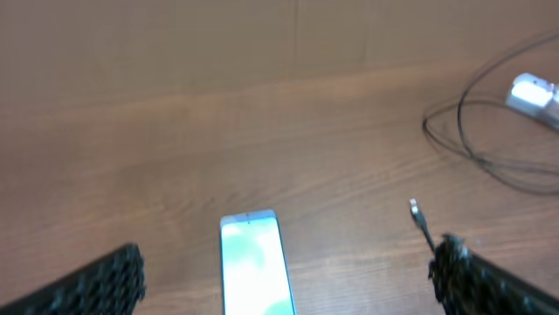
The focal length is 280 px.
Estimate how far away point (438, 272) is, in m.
0.092
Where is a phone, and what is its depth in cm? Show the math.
Position in the image: (257, 284)
Opposite edges: (222, 265), (286, 262)
Size in the image = sqrt((286 - 222)^2 + (265 - 262)^2) = 64 px
Physical size: about 7.6 cm
Distance = focal length * physical size / size in the image = 280 * 7.6 / 64 = 33.2 cm
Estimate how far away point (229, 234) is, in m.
0.359
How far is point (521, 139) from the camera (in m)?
0.469
